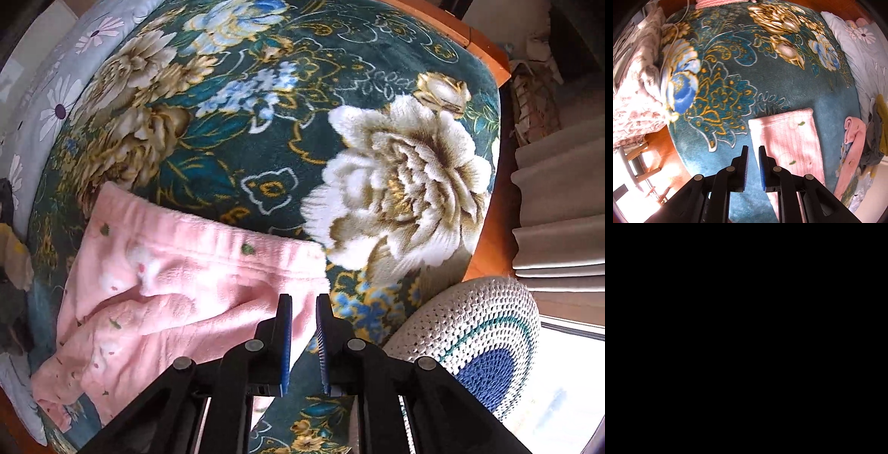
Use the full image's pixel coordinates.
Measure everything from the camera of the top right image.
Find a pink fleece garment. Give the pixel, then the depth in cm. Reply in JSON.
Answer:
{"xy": [788, 139], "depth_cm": 22.8}

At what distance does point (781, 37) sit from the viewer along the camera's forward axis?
0.242 metres

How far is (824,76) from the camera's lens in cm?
27.8

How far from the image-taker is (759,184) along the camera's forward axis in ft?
0.749

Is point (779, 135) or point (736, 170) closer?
point (736, 170)

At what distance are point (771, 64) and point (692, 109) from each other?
21.3cm

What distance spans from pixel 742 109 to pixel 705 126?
0.277 ft

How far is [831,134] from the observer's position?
28.2 centimetres

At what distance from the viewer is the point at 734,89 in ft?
0.704

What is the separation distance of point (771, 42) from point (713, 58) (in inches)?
6.55

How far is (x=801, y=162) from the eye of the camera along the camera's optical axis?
22.8 cm

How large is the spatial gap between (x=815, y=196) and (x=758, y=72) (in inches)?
9.47

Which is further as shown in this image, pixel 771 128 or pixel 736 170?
pixel 771 128

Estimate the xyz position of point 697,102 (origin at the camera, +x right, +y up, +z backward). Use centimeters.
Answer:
(-11.2, 3.3, -19.7)

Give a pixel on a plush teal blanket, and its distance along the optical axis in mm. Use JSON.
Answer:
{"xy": [785, 86], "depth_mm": 242}

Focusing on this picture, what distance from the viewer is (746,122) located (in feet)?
0.723

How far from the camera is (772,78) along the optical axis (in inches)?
9.22

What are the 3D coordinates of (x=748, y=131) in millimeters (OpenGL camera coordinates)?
(-7, -28, -221)
